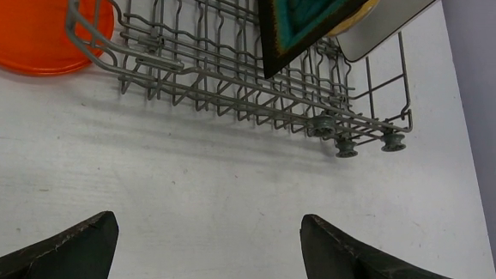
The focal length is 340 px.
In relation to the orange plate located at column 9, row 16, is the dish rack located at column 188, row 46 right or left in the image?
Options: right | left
right

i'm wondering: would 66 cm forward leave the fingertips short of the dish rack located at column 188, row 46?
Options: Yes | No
No

